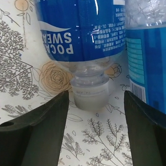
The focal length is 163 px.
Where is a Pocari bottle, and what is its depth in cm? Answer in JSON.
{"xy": [85, 22], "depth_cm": 9.2}
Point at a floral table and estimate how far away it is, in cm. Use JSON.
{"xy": [2, 51], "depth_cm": 16.3}
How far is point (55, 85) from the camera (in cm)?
17.2
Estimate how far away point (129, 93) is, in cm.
13.2
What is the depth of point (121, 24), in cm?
10.6
